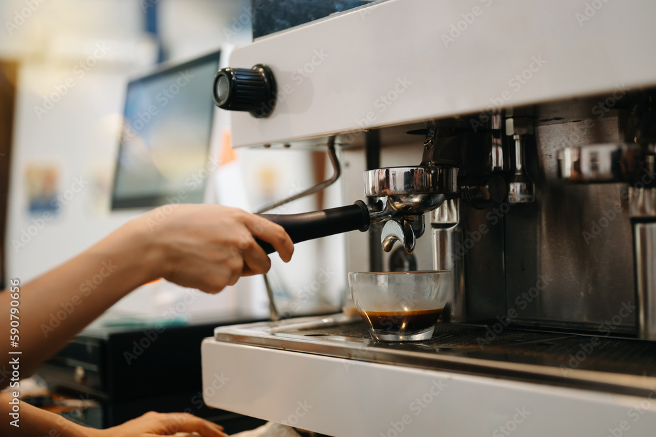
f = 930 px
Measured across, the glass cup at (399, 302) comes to 7.0 cm.
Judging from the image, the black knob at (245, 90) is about 5.1 cm long.
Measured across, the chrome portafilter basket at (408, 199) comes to 7.3 cm.
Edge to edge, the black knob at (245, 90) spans 3.5 cm.
